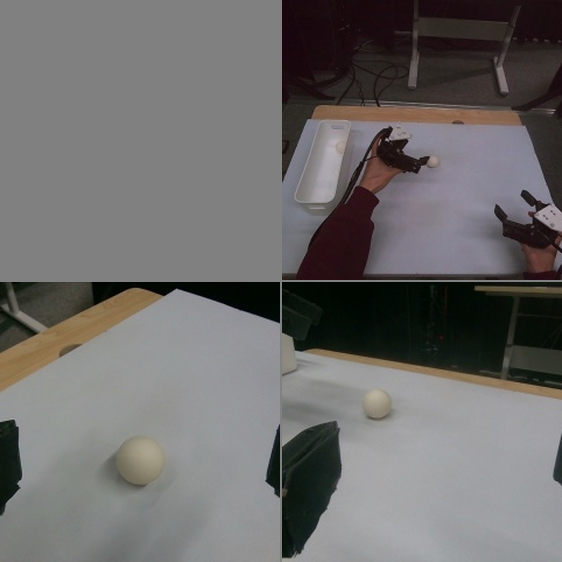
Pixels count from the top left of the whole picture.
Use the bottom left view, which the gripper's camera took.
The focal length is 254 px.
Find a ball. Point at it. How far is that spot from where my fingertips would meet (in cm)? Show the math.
Where the fingertips would meet: pixel (143, 436), depth ≈ 11.2 cm
Ball: pixel (139, 460), depth ≈ 19.3 cm
Ahead = object depth − fingertip depth = 19.3 − 11.2 = 8.1 cm
Right of the fingertips ≈ 0.5 cm
Down from the fingertips ≈ 2.2 cm
Total distance = √(ahead² + right² + down²) = √(8.1² + 0.5² + 2.2²) = 8.4 cm
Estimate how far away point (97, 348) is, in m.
0.34
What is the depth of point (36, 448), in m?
0.24
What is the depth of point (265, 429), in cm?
25.9
